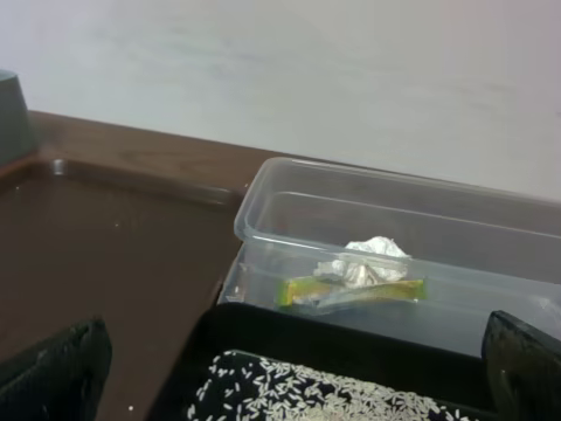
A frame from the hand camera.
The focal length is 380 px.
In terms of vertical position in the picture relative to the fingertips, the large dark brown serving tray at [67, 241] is further up.
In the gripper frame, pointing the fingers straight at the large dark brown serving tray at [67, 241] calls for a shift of 8.6 inches to the left and 4.4 inches down.
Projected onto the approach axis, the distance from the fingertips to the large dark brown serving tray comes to 9.8 inches.
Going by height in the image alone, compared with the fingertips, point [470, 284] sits higher.
